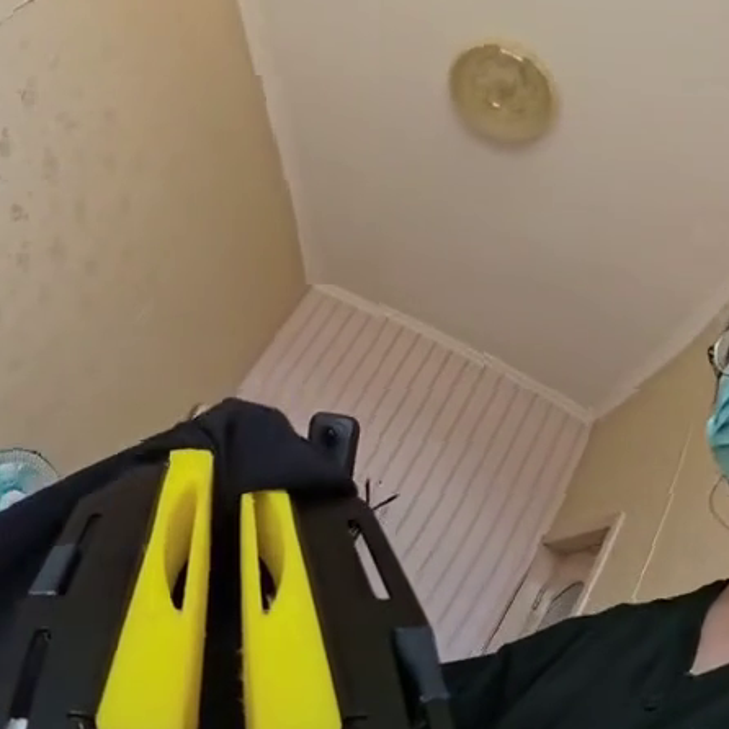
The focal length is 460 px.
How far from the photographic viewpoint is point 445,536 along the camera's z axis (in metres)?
3.04

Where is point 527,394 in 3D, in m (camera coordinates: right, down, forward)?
(1.322, 0.204, 3.710)

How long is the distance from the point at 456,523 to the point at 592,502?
0.93 metres

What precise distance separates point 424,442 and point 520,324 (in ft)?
3.66

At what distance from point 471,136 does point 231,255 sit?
1.64m

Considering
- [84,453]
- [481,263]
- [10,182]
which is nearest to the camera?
[10,182]

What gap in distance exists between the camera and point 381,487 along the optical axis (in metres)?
3.23

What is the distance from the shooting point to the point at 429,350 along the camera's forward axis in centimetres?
391.4

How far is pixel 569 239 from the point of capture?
260.8cm

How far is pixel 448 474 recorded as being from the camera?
3.30 m

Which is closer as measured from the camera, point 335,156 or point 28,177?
point 28,177

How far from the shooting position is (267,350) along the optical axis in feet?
12.78

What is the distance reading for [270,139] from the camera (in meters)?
2.86

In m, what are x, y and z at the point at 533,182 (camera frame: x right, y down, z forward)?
(0.953, -0.996, 2.441)

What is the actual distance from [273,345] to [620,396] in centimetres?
279.7

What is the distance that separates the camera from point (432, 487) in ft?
10.63

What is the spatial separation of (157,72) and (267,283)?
1916mm

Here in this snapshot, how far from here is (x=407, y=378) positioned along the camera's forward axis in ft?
12.35

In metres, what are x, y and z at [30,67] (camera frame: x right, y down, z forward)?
(-1.072, -1.156, 1.199)

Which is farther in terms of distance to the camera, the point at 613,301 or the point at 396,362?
the point at 396,362

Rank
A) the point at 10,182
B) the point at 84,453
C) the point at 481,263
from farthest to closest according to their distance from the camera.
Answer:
the point at 481,263, the point at 84,453, the point at 10,182

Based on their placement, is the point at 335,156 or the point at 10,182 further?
the point at 335,156

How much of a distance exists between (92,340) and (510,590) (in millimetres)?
3024
